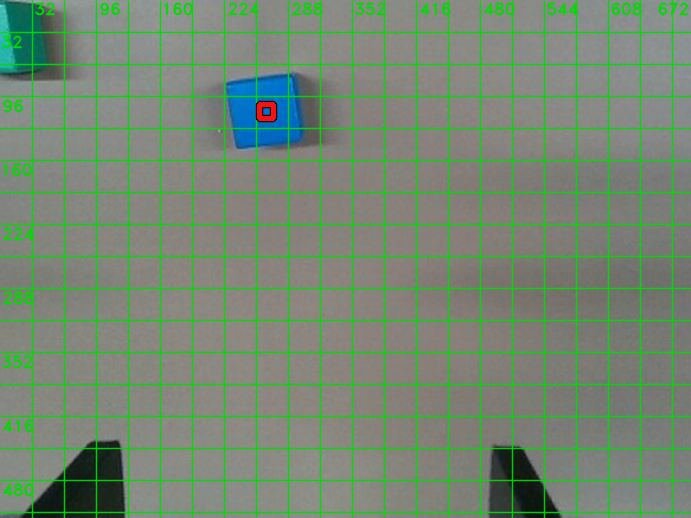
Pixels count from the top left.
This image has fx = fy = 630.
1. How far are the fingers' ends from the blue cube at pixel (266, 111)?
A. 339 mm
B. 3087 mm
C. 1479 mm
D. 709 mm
A. 339 mm
